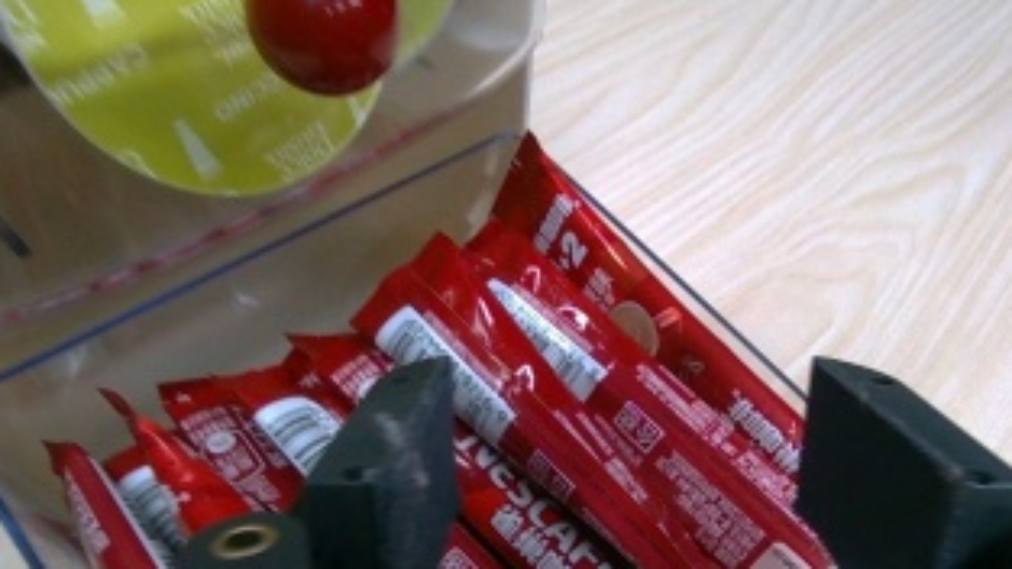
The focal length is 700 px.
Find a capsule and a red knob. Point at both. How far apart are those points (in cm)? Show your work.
Capsule: pixel (176, 105), depth ~ 9.3 cm
Red knob: pixel (318, 24), depth ~ 7.8 cm
Difference across the image ~ 2.5 cm
Depth difference = 9.3 - 7.8 = 1.5 cm
Total distance = sqrt(difference across the image**2 + depth difference**2) = sqrt(2.5**2 + 1.5**2) = 2.9 cm
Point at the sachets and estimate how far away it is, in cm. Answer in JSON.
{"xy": [580, 460], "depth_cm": 12.1}
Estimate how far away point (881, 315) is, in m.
0.256
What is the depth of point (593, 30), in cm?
34.8
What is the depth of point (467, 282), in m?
0.142
